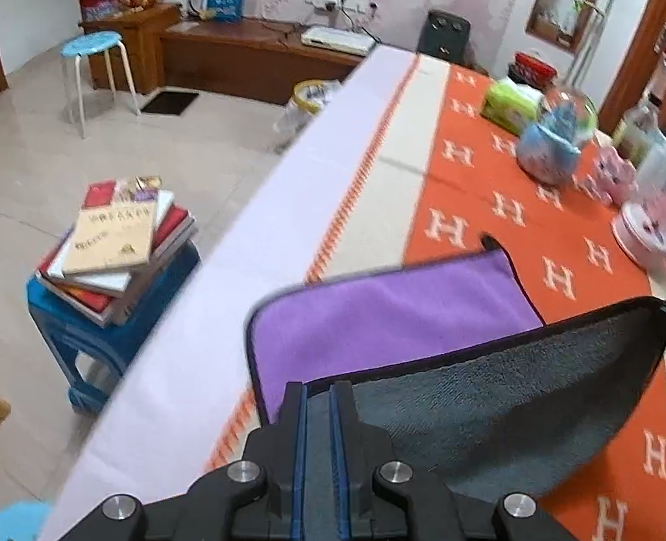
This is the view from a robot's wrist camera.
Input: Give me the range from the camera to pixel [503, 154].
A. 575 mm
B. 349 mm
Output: A. 575 mm
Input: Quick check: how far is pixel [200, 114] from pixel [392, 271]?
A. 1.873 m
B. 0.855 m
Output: A. 1.873 m
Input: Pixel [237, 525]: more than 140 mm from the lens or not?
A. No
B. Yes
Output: A. No
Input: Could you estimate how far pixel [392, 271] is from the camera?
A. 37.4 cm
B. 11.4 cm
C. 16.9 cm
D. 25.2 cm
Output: A. 37.4 cm
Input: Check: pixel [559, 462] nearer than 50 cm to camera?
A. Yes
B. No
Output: A. Yes
